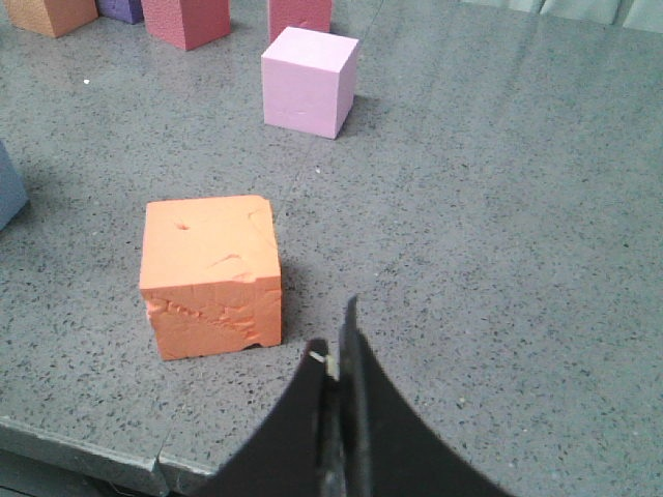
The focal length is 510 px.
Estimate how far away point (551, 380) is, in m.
0.276
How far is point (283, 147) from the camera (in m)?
0.412
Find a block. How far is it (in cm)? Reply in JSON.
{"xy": [210, 268], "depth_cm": 23.8}
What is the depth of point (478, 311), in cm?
30.6
